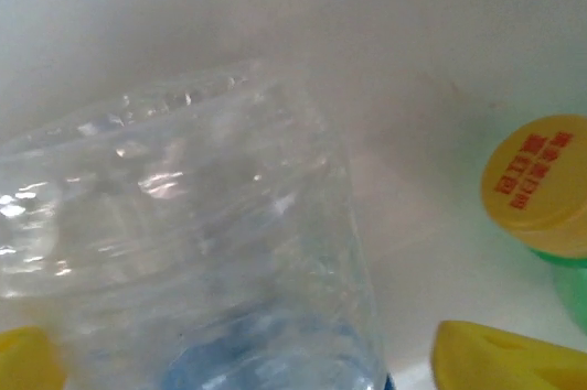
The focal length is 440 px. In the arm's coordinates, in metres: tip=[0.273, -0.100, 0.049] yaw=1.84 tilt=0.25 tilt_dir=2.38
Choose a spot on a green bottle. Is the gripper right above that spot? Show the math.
Green bottle: at (537, 184)
Where the gripper would land: (226, 283)
Error right in the picture ≈ 0.064 m
Error up in the picture ≈ 0.032 m
Picture right, in the arm's axes = (cos(yaw), sin(yaw)) = (cos(1.84), sin(1.84)) = (-0.266, 0.964)
Picture up, in the arm's axes = (-sin(yaw), cos(yaw)) = (-0.964, -0.266)
Move = error right × picture right + error up × picture up = 0.064 × (-0.266, 0.964) + 0.032 × (-0.964, -0.266) = (-0.048, 0.053) m
New position = tip + move = (0.273, -0.100) + (-0.048, 0.053) = (0.225, -0.047) m
Distance to move = √((-0.048)² + 0.053²) = 0.072 m
Lined up (within 0.02 m)? 0.072 ≥ 0.02, so no
